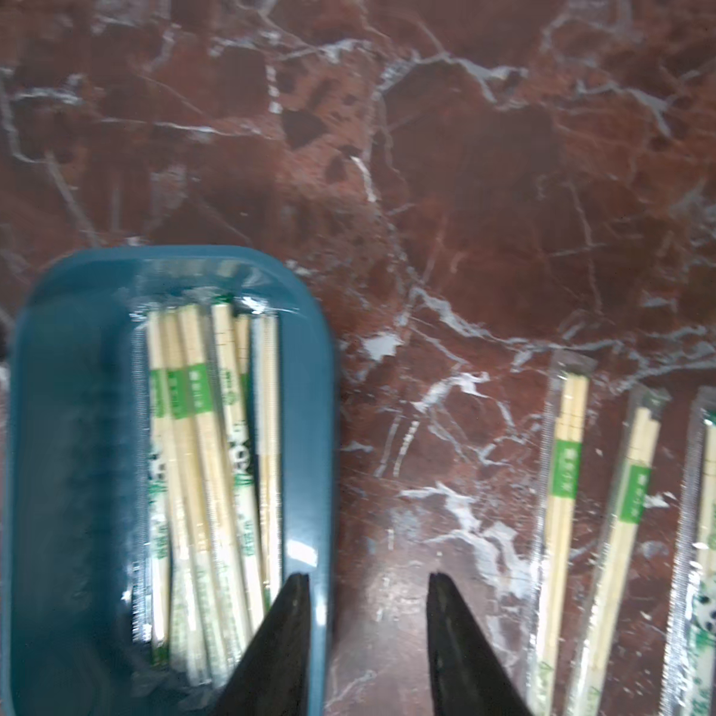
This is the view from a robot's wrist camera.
The storage box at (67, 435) sits 22.7cm from the camera.
Measured against the claw, the storage box lies left.
